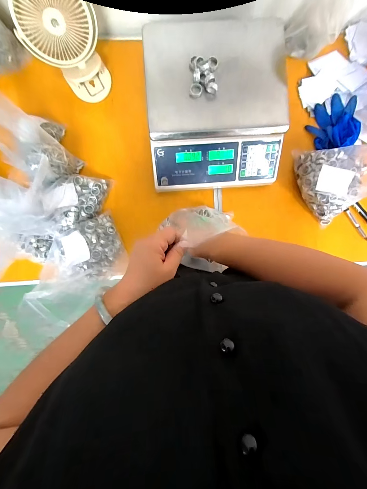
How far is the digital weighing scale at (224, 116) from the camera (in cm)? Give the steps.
Opposite edges: (217, 20), (217, 189)
True size ≈ 38.1 cm
Size in pixels = 189 - 20 = 169 px
Focal length ≈ 210 px
Distance = focal length * true size / size in pixels = 210 * 38.1 / 169 = 47.3 cm
